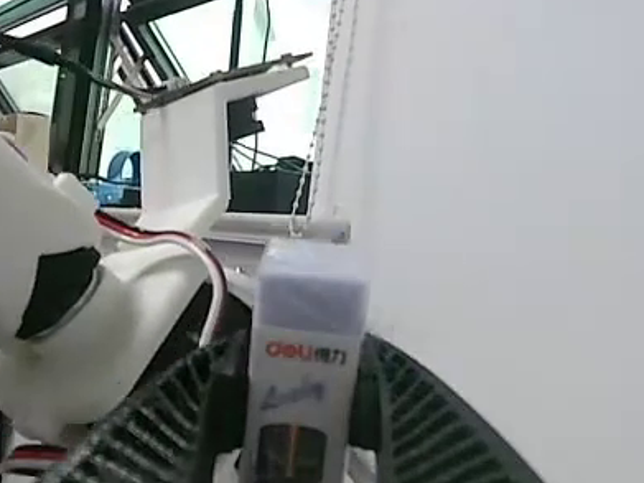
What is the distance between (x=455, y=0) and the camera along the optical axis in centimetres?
65.0

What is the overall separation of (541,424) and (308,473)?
1.518 feet

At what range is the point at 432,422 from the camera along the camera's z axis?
4.02 inches

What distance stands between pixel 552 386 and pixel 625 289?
9.0 cm

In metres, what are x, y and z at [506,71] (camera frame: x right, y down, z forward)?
(0.152, -0.140, 0.600)

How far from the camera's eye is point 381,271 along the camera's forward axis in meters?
0.693

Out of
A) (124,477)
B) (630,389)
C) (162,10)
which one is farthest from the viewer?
(162,10)

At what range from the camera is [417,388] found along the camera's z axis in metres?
0.111

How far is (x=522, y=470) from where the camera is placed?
9.2cm

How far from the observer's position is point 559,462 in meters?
0.533

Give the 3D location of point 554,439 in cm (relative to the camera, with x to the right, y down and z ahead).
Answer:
(16.6, 14.1, 53.7)

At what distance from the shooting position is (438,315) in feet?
2.071

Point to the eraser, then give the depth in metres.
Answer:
(295, 465), 0.124 metres

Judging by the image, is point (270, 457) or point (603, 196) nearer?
point (270, 457)

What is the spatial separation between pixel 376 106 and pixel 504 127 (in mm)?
158

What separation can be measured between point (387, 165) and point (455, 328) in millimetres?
173

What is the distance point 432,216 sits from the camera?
65.0 cm

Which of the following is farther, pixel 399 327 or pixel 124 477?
pixel 399 327
